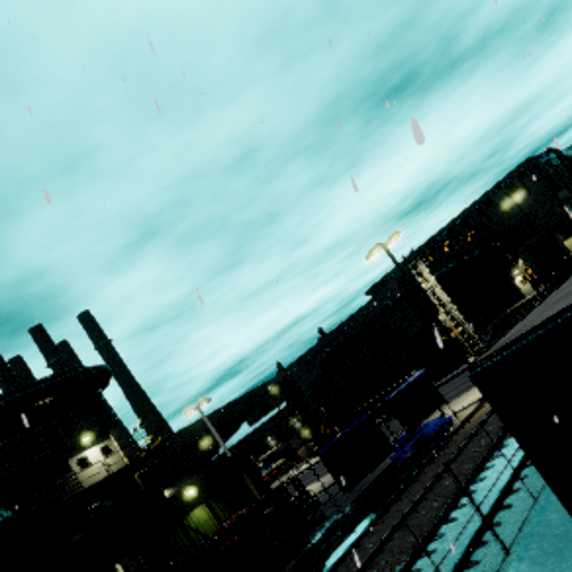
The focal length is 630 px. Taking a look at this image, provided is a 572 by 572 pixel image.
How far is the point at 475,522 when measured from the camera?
1453 centimetres

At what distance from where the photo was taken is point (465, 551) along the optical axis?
41.0 ft

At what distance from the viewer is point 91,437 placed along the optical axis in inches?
1438

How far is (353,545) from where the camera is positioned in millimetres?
19592

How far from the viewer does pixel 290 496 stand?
116 feet

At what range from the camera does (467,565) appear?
12117 mm

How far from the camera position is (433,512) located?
1801 cm
